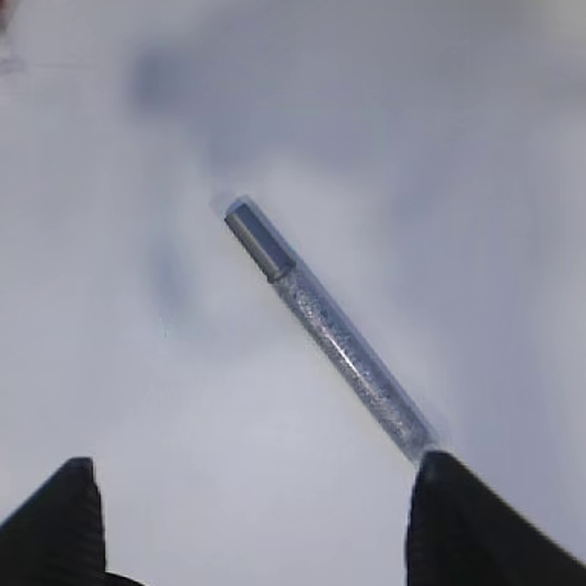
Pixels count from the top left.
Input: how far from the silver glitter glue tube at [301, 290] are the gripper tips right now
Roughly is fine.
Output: around 18 cm
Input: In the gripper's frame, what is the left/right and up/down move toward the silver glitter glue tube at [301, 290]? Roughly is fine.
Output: right by 2 cm, down by 4 cm
